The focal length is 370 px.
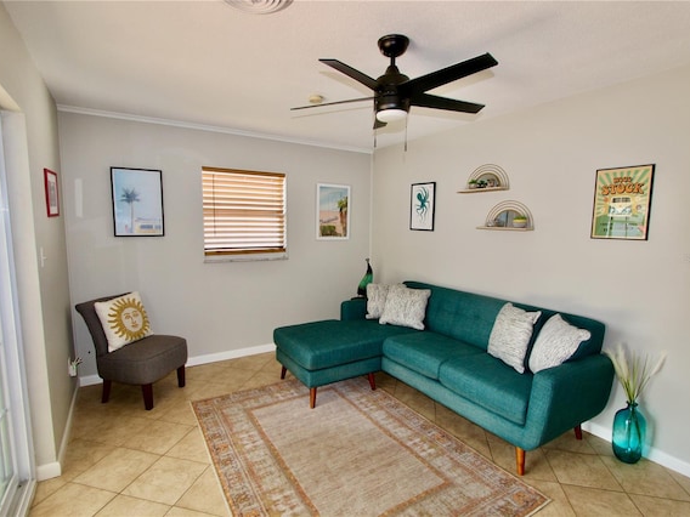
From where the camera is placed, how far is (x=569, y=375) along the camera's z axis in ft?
7.34

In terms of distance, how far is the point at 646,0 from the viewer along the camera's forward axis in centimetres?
160

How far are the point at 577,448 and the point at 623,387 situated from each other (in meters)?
0.51

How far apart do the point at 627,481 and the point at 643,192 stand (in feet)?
5.85

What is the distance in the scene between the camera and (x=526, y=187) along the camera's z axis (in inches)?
123

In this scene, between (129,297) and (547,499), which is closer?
(547,499)

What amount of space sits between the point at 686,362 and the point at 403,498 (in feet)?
6.27

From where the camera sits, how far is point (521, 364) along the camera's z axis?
259 cm

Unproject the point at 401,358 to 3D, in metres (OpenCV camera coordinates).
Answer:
(0.46, 0.82, 3.08)

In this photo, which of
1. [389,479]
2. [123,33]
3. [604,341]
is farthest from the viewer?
[604,341]

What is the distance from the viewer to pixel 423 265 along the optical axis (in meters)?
4.18

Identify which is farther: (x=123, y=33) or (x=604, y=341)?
(x=604, y=341)

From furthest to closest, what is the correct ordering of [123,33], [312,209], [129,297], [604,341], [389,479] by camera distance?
[312,209]
[129,297]
[604,341]
[389,479]
[123,33]

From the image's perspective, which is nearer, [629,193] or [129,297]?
[629,193]

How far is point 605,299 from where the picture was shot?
105 inches

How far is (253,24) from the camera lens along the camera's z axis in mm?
1781

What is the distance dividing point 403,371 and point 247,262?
2033 mm

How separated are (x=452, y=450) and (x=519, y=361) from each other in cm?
76

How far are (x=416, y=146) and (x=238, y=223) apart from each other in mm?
2138

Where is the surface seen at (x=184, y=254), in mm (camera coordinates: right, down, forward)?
(-1607, -42, 3698)

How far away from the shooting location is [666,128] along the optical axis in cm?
234

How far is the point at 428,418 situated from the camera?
2.94 metres

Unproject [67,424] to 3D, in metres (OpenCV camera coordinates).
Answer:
(-1.92, 1.15, 2.56)
